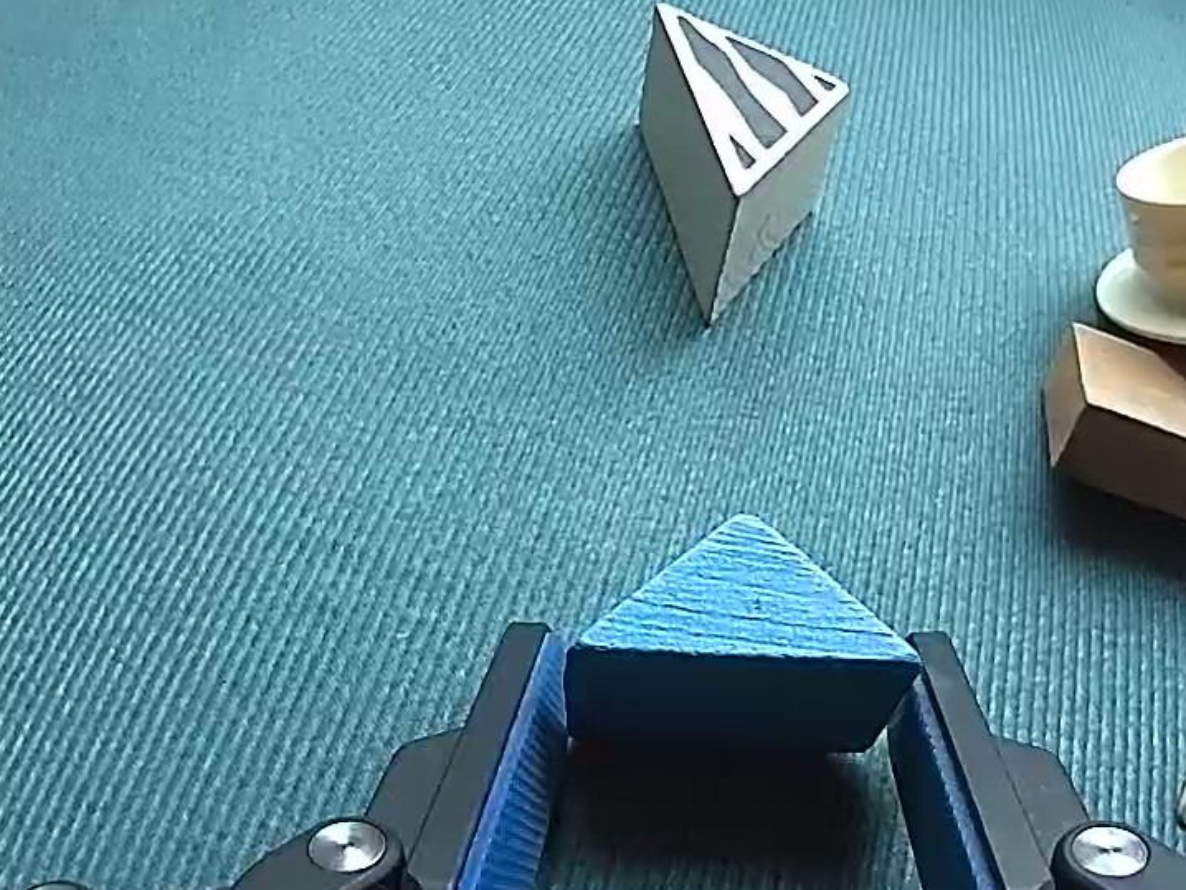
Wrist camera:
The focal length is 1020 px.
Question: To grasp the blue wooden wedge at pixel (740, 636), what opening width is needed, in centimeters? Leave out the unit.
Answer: 3.3

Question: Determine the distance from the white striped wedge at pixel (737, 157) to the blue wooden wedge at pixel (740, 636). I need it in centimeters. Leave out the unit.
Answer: 8.0

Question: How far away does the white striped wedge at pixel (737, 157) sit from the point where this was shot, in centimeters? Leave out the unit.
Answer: 15.5

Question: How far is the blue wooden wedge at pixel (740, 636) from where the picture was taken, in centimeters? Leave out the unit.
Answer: 10.5

